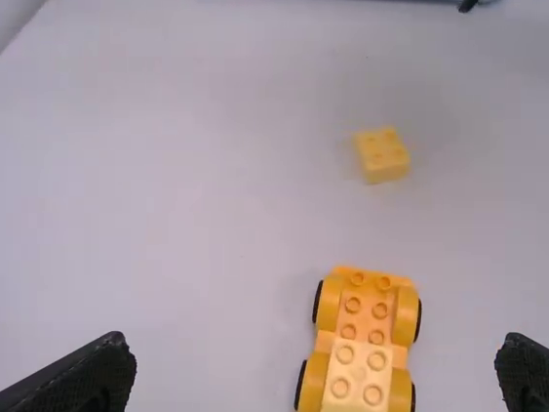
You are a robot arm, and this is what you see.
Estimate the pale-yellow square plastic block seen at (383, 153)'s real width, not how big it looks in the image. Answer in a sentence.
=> The span of the pale-yellow square plastic block seen at (383, 153) from edge to edge is 3.5 cm.
